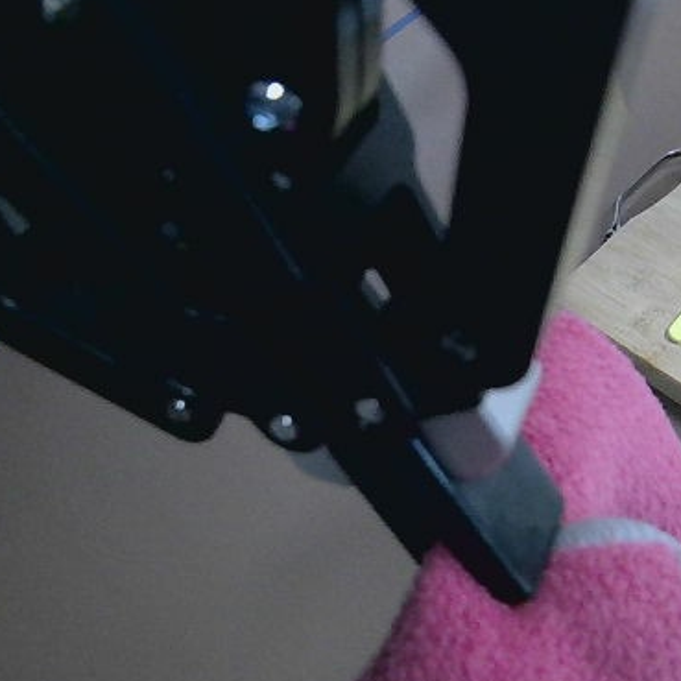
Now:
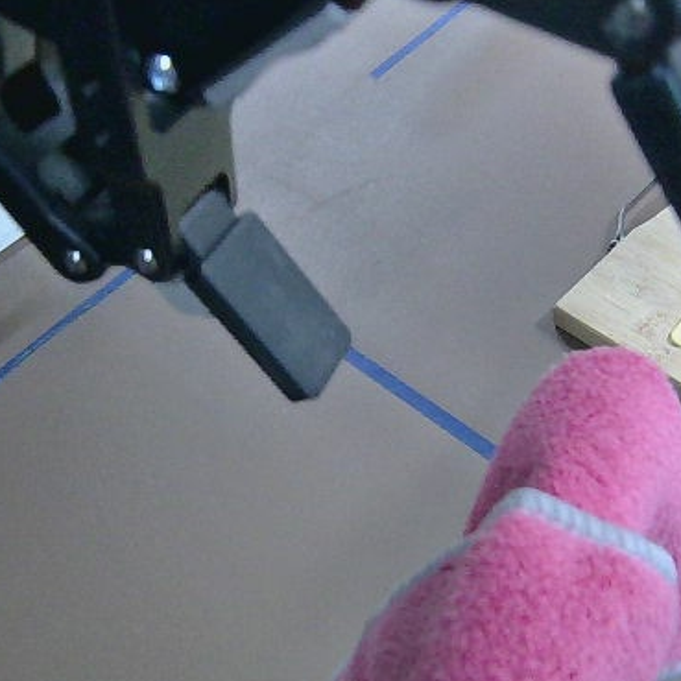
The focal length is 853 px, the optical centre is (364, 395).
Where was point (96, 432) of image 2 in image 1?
[67, 423]
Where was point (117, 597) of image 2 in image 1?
[85, 598]
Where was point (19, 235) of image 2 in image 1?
out of view
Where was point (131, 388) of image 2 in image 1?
hidden
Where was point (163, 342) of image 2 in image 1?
hidden
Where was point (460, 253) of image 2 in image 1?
hidden
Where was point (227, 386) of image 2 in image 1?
hidden
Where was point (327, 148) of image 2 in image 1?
hidden
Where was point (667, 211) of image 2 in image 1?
[664, 201]
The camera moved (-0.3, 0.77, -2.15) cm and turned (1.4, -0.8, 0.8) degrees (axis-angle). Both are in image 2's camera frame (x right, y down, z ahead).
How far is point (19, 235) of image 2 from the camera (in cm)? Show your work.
In image 1: out of view, so can't triangulate
Depth by eye ~ 62.2 cm
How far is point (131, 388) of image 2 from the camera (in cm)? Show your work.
In image 1: hidden, so can't triangulate
Depth by eye ~ 53.1 cm
